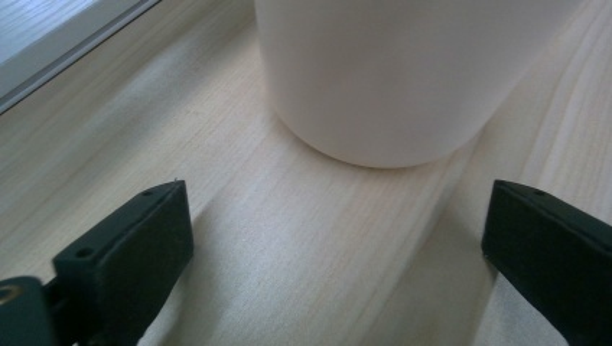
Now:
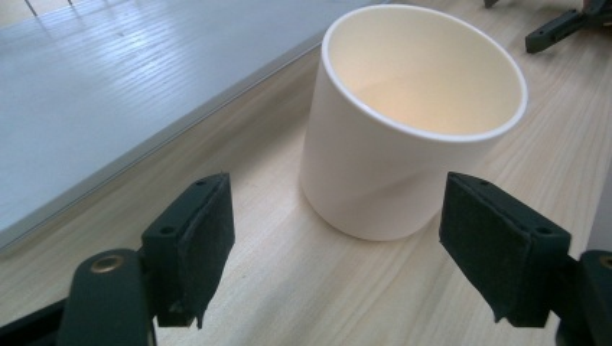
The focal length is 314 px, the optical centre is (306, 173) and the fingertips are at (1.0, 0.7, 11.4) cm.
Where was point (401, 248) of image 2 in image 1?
[442, 176]
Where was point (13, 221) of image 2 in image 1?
out of view
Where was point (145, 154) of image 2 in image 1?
[26, 87]
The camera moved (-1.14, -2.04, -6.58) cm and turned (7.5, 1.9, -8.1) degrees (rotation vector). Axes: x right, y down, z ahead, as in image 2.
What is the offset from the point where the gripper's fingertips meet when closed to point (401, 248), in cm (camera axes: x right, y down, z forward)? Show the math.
In image 1: (442, 176)
Lens distortion: small
Without the rotation = (442, 176) rotated by (-7.5, -1.9, 8.1) degrees = (427, 235)
Parallax in x = 427 - 401 = 26 px
Pixels from centre = 427 - 306 = 121 px
Depth = (focal length * move right - pixels from centre * move ahead) / parallax = (314 * (-1.14) - 121 * (-6.58)) / 26 = (-357.96 - (-796.18)) / 26 = 438.22 / 26 = 16.9 cm
Right of the camera = (x - centre x) * depth / focal length = (401 - 306) * 16.9 / 314 = 5.1 cm
Down from the camera = (y - centre y) * depth / focal length = (248 - 173) * 16.9 / 314 = 4.0 cm
Offset = (right, down, depth) - fingertips = (5.1, 4.0, 16.9) - (1.0, 0.7, 11.4) = (4.1, 3.3, 5.5) cm
Between the fingers? no
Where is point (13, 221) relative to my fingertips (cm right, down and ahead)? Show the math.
In image 1: out of view, so can't triangulate
Estimated depth ~ 14.6 cm
Right of the camera = (x - centre x) * depth / focal length = (13 - 306) * 14.6 / 314 = -13.6 cm
Down from the camera = (y - centre y) * depth / focal length = (221 - 173) * 14.6 / 314 = 2.2 cm
Offset = (right, down, depth) - fingertips = (-13.6, 2.2, 14.6) - (1.0, 0.7, 11.4) = (-14.6, 1.5, 3.2) cm
Between the fingers? no
